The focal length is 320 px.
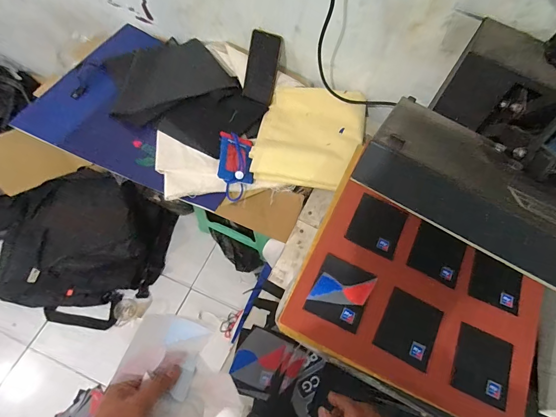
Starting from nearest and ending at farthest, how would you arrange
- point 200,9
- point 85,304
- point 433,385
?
point 433,385
point 200,9
point 85,304

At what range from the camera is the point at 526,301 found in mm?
505

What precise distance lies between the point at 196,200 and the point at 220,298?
652 mm

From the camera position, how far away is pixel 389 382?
0.475m

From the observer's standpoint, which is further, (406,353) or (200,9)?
(200,9)

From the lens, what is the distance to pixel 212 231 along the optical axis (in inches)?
50.55

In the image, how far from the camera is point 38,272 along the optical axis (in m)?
1.248

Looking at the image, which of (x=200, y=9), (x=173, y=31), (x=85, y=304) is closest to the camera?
(x=200, y=9)

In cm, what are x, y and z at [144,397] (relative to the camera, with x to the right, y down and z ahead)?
(-14.9, 21.4, 37.9)

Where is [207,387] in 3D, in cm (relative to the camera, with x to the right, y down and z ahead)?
(-8.8, 22.8, 42.1)

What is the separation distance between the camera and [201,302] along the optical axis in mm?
1246

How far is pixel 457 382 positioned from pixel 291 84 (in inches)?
28.89

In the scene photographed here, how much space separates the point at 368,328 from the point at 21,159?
154.5cm

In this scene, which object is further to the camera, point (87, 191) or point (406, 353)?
point (87, 191)

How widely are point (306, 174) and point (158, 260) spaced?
0.858 m

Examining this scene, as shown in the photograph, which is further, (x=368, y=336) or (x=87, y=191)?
(x=87, y=191)

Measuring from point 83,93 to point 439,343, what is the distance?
960 millimetres

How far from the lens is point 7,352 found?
134.6cm

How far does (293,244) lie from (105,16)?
88.7 centimetres

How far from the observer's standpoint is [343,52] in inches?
28.65

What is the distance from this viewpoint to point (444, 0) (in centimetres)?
54.1

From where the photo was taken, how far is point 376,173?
0.808 feet

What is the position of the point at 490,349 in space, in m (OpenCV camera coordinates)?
(0.337, 0.223, 0.478)
